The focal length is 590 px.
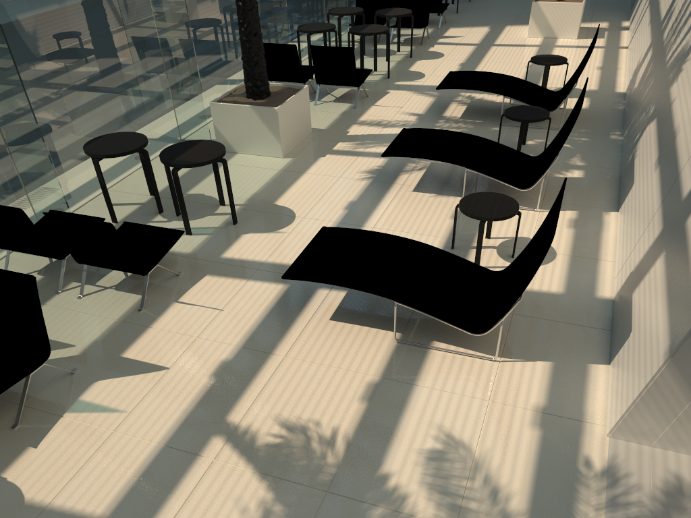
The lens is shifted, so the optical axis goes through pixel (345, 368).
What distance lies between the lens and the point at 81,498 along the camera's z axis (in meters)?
3.76

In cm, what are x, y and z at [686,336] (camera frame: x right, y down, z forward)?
(193, -18, 333)

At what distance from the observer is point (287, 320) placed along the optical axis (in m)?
5.12

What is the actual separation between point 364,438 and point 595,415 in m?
1.63

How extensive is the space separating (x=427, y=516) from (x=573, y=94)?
854cm

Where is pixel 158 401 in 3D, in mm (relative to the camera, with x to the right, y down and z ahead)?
(-1399, 249, 4410)

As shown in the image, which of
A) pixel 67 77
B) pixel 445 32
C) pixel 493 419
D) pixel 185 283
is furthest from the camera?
pixel 445 32

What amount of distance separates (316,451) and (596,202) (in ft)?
15.3

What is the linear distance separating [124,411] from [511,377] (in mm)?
2903

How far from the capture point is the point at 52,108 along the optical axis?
633 centimetres

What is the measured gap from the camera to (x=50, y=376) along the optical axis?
4.67 meters

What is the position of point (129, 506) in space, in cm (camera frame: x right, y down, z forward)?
(-136, 87, 370)

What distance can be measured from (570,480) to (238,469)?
2.14m

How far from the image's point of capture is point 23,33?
19.1 ft

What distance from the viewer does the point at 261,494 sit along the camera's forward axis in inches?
147

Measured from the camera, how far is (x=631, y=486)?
3.67 meters

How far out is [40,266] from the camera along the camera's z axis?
5.98m

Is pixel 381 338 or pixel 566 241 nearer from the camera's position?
pixel 381 338

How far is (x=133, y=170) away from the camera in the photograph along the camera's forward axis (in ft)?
25.3

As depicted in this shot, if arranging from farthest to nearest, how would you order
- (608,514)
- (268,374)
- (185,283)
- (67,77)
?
1. (67,77)
2. (185,283)
3. (268,374)
4. (608,514)

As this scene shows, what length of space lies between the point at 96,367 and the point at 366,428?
227 centimetres

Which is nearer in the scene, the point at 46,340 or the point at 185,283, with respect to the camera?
the point at 46,340

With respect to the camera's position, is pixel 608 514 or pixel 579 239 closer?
pixel 608 514
